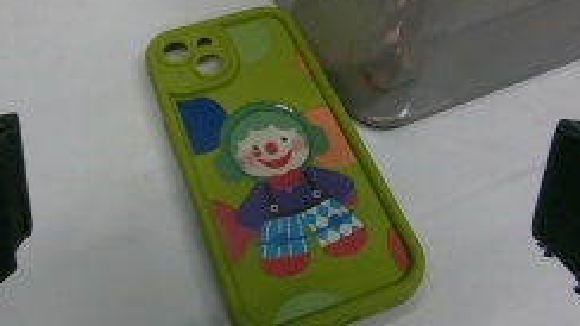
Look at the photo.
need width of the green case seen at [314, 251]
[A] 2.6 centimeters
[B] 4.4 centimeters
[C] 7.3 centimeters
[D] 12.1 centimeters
C
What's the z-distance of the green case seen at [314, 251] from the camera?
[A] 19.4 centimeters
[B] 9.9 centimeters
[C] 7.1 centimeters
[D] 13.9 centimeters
A
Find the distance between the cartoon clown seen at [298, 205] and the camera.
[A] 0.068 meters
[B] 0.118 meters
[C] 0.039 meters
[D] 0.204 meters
D
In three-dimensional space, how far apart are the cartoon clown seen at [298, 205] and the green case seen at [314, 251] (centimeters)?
1.9 centimeters
